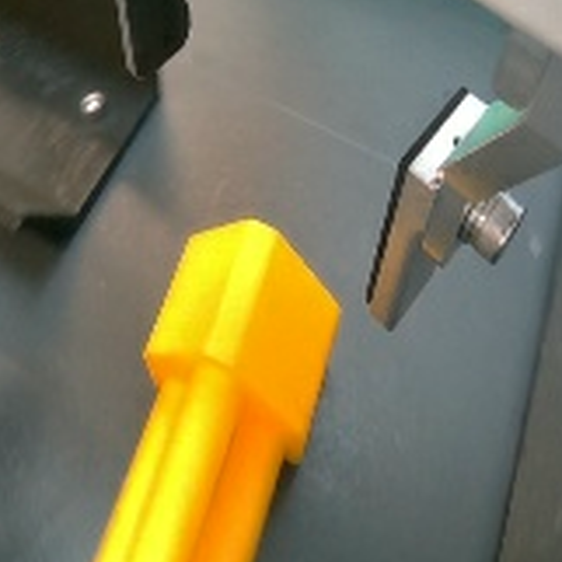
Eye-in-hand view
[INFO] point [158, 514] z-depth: 0.160 meters
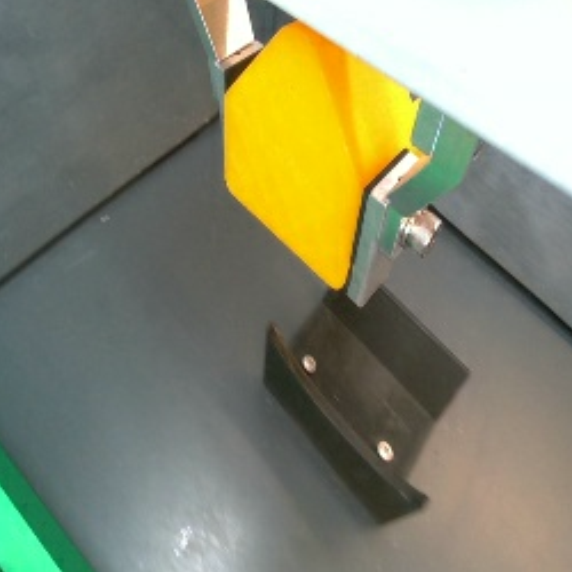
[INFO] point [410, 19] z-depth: 0.071 meters
